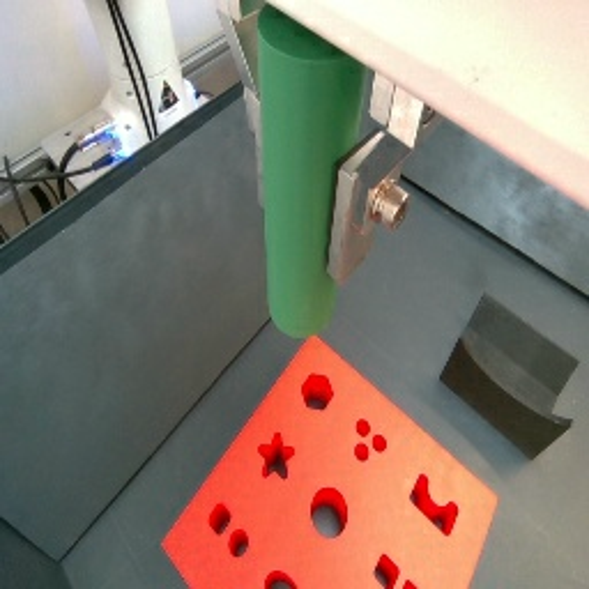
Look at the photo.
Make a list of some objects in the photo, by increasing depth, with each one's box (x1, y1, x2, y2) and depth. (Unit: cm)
- red board with holes: [163, 338, 497, 589]; 35.4 cm
- black curved block: [442, 297, 577, 458]; 45.4 cm

